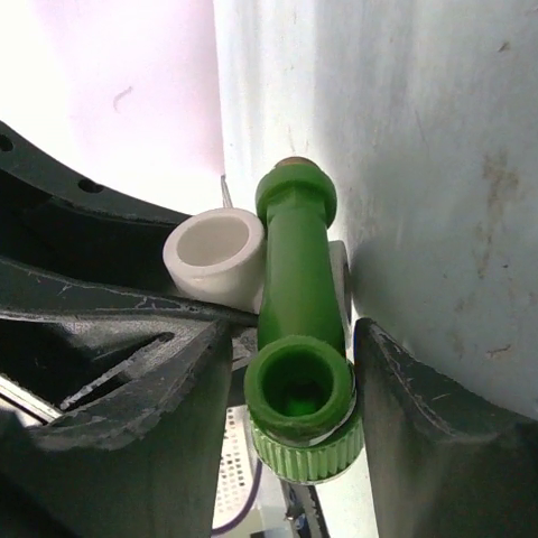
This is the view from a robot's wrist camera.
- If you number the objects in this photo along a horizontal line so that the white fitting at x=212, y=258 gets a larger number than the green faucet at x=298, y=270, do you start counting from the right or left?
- right
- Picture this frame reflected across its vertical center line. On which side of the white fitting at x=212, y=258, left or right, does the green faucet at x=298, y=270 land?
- left
